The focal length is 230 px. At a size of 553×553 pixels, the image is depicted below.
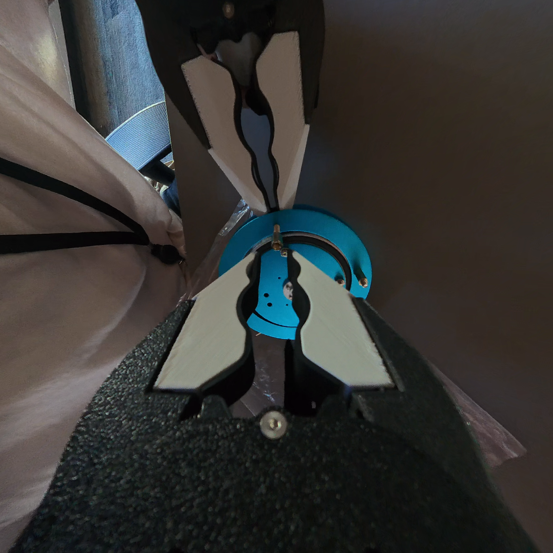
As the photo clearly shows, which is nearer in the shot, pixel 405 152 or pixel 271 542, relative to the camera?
pixel 271 542

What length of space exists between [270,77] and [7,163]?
0.235 m

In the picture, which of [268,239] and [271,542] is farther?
[268,239]

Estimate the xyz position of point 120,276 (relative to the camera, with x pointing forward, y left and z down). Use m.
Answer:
(0.262, 0.176, 0.000)

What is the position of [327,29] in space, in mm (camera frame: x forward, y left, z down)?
(196, -43, -208)

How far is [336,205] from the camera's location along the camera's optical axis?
20.8 cm

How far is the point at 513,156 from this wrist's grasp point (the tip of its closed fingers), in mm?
179

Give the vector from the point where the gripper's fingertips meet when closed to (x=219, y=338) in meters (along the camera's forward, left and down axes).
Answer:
(-0.076, 0.018, 0.036)

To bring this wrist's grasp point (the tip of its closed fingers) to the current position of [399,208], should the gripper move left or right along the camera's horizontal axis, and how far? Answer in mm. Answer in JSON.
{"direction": "right", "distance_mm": 101}

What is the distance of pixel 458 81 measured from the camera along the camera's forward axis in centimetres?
16.8

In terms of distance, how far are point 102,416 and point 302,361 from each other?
0.053 meters

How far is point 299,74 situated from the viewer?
12.4cm

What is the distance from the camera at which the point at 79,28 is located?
1.338 meters

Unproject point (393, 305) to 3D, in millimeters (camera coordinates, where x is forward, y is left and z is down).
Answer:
(199, -100, 25)

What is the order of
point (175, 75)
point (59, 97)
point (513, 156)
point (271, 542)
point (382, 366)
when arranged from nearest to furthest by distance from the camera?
point (271, 542) → point (382, 366) → point (175, 75) → point (513, 156) → point (59, 97)

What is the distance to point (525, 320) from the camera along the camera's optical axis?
0.548 ft

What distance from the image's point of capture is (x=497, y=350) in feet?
0.573

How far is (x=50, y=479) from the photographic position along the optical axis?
0.635 ft

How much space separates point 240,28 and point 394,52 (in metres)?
0.132

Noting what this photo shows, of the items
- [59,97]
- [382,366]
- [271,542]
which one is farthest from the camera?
[59,97]

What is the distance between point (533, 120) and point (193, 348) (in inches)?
9.83

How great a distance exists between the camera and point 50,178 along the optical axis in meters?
0.221

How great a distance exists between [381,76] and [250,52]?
0.114 metres

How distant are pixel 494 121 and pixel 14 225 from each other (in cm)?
38.6

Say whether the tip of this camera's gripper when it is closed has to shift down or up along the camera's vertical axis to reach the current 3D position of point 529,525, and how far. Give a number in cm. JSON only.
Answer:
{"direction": "down", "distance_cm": 20.6}

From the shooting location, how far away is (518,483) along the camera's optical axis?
0.582 ft

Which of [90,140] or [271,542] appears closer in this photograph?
[271,542]
